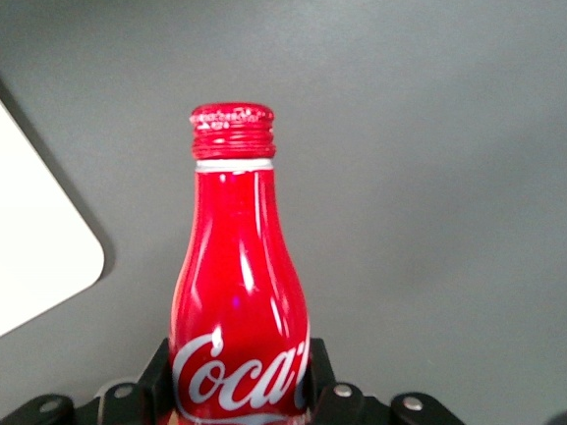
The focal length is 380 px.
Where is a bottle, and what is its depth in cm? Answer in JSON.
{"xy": [239, 317], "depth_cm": 11.4}
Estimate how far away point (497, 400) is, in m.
0.467
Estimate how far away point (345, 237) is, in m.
0.406
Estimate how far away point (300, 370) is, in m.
0.124
